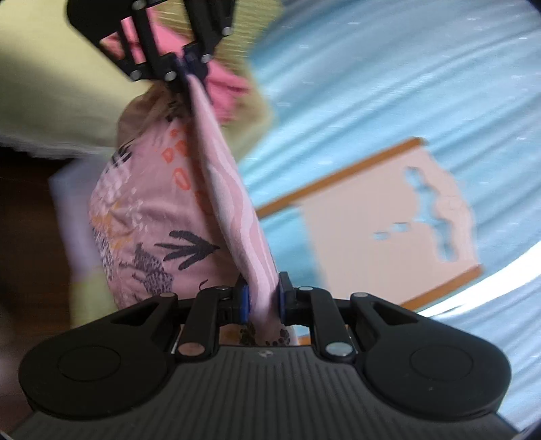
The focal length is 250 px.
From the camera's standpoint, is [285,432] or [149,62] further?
[149,62]

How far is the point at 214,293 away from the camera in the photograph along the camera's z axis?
9.3cm

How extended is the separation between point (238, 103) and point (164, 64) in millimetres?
721

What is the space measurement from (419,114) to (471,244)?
485 millimetres

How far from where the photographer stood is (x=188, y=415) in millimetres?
37

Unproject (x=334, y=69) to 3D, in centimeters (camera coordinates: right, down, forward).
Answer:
(26.8, -63.3, 87.9)

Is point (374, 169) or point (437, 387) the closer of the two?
point (437, 387)

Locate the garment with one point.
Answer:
[162, 216]

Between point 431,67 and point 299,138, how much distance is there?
627 millimetres

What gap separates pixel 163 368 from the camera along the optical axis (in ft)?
0.159

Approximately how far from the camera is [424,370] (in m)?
0.044

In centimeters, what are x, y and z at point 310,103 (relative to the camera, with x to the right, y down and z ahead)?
(16.3, -47.6, 91.7)

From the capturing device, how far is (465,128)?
0.614 m

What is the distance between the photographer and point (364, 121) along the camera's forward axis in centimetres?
79.7

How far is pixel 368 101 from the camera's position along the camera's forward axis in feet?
2.630

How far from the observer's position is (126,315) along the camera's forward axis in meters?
0.071

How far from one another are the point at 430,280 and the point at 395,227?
0.163 meters
